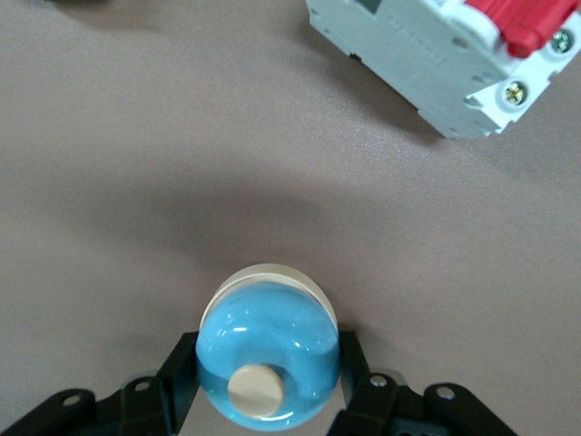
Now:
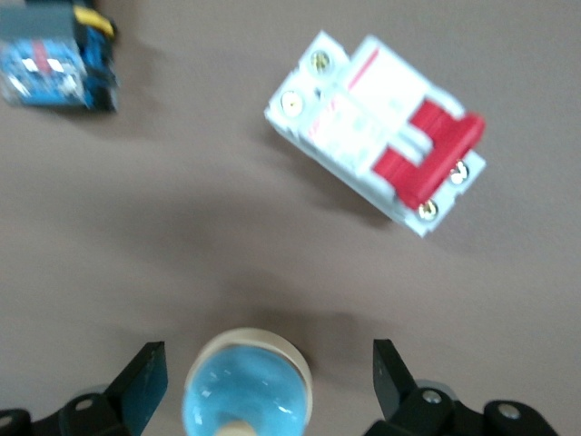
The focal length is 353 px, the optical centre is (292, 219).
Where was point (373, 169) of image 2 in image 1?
[467, 3]
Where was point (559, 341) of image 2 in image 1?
out of view
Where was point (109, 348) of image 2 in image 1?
[104, 287]
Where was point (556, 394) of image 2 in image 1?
out of view
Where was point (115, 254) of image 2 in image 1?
[113, 175]
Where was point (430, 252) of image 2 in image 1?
[488, 178]
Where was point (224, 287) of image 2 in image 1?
[242, 216]
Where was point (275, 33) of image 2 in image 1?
out of view
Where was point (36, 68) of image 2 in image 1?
out of view
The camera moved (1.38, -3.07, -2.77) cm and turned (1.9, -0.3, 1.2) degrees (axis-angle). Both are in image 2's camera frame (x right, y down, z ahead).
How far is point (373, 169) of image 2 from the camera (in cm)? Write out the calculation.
Match in image 1: (467, 3)
Lens distortion: small
Without the rotation = (467, 3) rotated by (-1.9, 0.3, -1.2) degrees = (461, 15)
Disparity in y = 15 - 169 = -154 px
Pixels from centre = 15 - 219 = -204 px
Depth = (focal length * move down - pixels from centre * move ahead) / disparity = (353 * (-3.07) - (-204) * (-2.77)) / (-154) = (-1083.71 - 565.08) / (-154) = -1648.79 / (-154) = 10.7 cm
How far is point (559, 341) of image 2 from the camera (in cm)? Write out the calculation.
Match in image 1: out of view, so can't triangulate
Depth: about 17.6 cm
